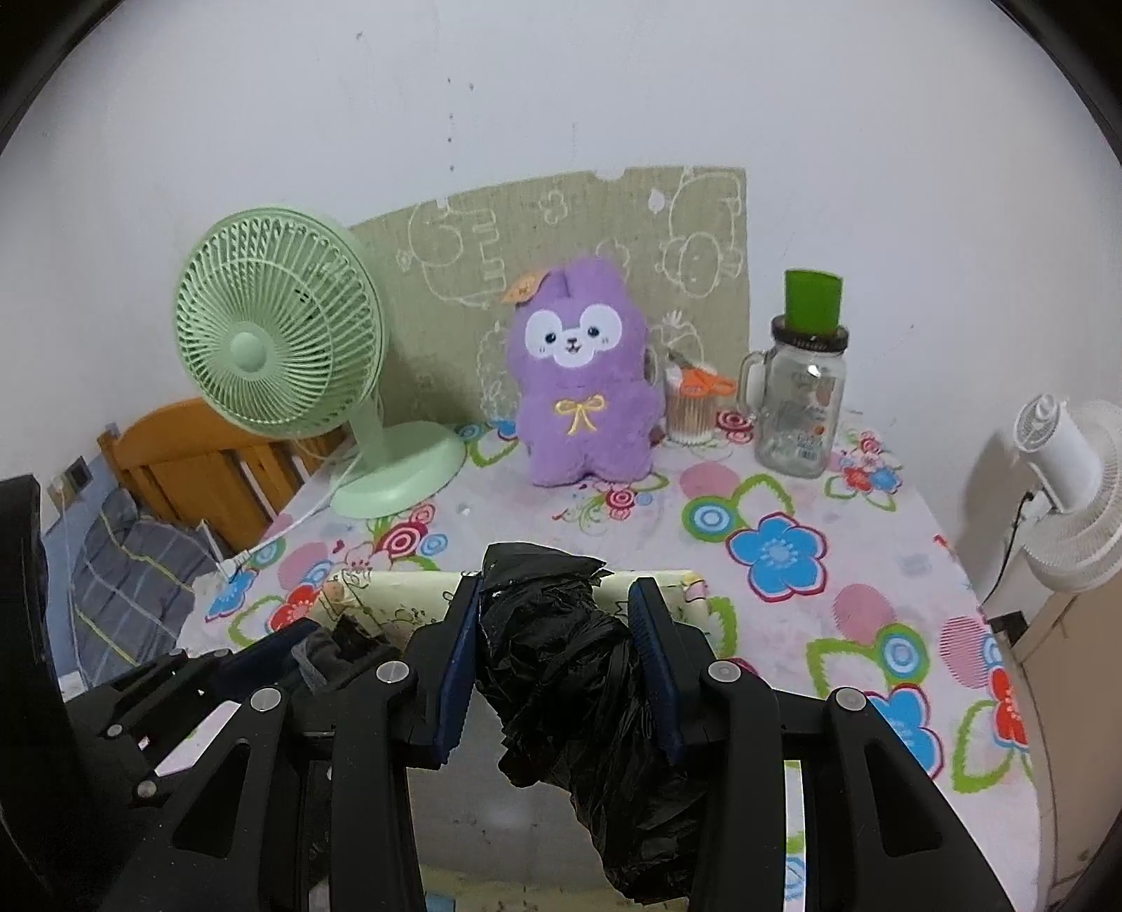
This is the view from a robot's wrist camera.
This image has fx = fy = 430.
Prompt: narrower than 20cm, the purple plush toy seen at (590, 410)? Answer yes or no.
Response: yes

